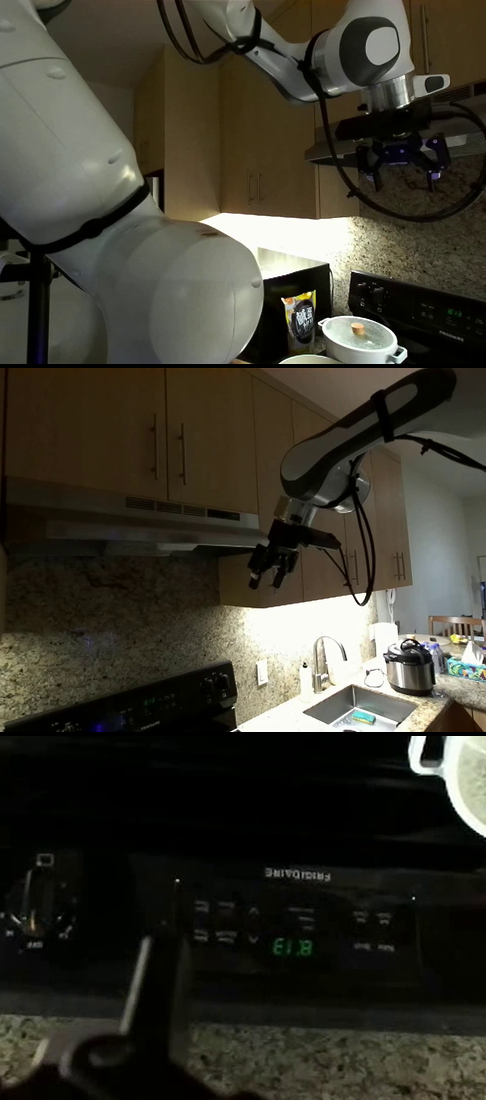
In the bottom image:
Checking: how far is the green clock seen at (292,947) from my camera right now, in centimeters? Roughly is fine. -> 81 cm.
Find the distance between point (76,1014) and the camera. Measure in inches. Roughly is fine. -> 31 in.
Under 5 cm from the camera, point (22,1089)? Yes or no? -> No.
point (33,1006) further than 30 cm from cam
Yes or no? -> Yes.
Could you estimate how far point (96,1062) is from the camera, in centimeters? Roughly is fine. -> 11 cm.
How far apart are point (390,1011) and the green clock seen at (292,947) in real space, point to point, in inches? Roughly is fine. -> 4 in.
